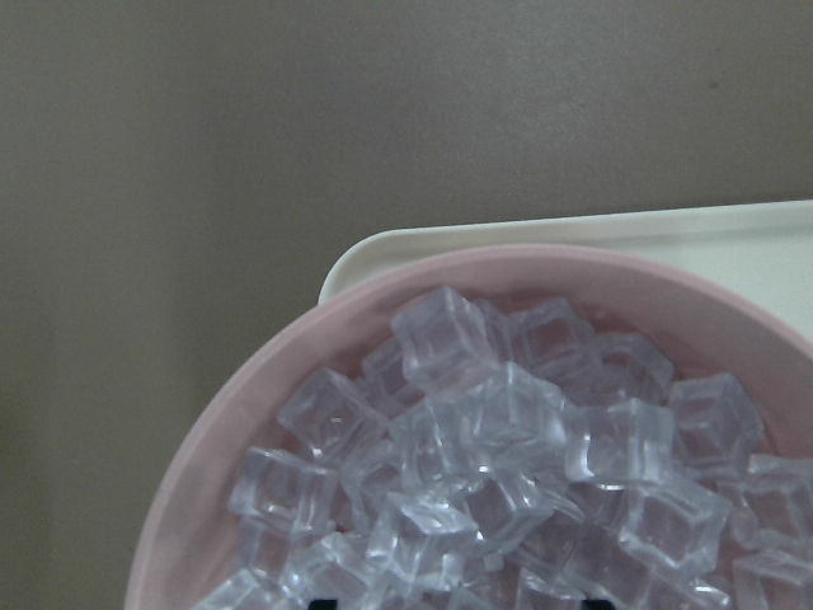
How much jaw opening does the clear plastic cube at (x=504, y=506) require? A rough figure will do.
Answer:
2 centimetres
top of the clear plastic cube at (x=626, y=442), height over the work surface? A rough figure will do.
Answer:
8 centimetres
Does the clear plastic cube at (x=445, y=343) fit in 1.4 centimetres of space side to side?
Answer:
No
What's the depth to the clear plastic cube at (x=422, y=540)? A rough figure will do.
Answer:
17 centimetres
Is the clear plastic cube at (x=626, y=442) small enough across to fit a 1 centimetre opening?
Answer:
No
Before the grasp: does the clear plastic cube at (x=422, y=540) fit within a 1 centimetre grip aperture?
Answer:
No
